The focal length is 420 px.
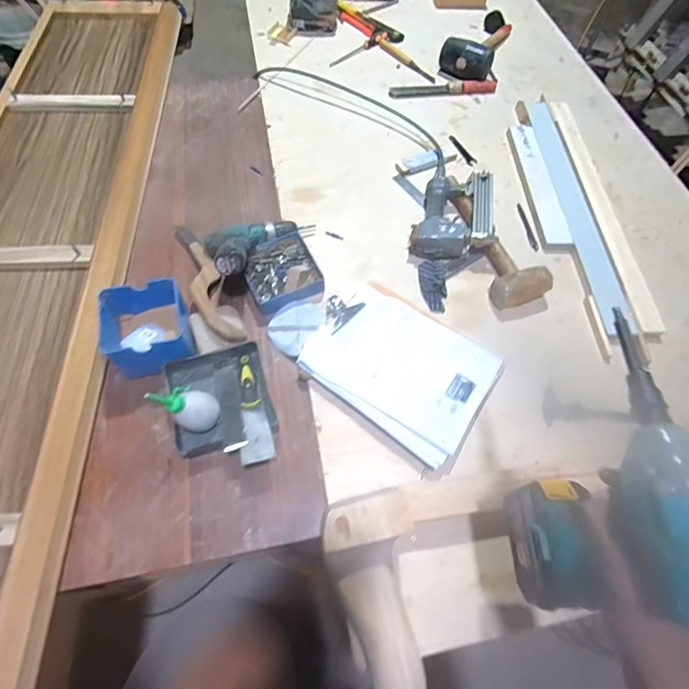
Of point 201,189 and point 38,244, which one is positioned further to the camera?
point 201,189

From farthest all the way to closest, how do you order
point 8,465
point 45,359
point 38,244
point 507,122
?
point 507,122 > point 38,244 > point 45,359 > point 8,465

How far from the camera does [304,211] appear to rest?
89.9 cm

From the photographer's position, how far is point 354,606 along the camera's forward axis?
1.692 ft

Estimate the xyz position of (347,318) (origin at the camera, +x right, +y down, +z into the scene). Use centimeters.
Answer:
(0.6, -4.8, 76.6)

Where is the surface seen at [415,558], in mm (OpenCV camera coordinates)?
(101, 306, 598)

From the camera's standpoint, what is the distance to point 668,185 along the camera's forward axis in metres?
0.958

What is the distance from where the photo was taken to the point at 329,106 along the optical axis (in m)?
1.057

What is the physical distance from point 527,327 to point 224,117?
0.868m

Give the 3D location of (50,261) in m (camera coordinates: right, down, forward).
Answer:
(-0.546, -0.154, 0.774)

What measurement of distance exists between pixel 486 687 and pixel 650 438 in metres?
1.194

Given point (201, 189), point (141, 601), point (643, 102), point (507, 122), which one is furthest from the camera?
point (643, 102)

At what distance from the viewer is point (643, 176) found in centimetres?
96.4

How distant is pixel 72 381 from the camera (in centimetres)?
66.2

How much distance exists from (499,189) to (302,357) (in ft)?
2.016

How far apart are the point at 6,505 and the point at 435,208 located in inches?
34.59

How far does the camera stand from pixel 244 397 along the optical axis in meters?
0.674

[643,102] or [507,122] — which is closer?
[507,122]

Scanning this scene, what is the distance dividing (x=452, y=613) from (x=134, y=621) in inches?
39.05

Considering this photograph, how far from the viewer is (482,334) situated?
0.774 m

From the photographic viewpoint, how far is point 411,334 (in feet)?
2.506

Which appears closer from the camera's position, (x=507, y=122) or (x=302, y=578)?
(x=507, y=122)

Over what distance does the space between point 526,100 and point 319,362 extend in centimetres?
91.1
